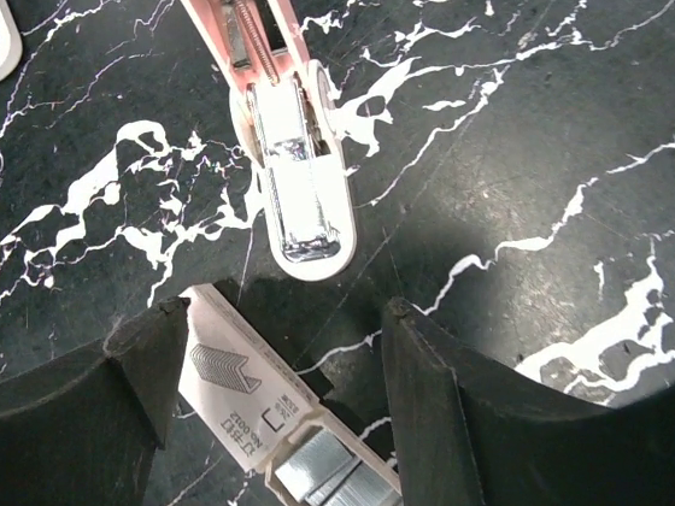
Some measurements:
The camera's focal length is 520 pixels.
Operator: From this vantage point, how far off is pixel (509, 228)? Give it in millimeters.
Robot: 162
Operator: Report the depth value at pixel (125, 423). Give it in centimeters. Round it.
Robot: 9
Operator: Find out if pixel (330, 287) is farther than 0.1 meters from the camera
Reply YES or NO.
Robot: YES
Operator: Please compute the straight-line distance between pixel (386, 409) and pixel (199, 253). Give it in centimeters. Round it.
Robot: 8
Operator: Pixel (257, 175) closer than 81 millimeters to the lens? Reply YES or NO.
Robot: NO
